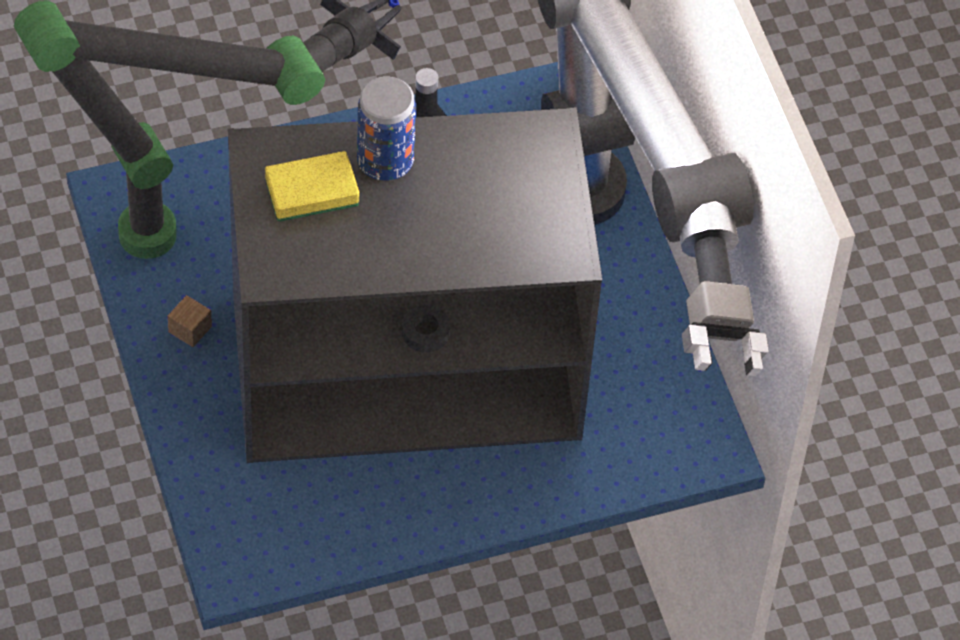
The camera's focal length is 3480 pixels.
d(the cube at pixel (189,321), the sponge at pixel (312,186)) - 0.41 metres
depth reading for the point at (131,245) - 4.79 metres
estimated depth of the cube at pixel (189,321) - 4.71 metres
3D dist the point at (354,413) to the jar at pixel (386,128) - 0.50 metres
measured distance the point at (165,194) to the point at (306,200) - 0.55 metres
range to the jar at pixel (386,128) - 4.33 metres
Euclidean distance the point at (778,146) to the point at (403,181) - 0.48 metres
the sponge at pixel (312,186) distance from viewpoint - 4.38 metres
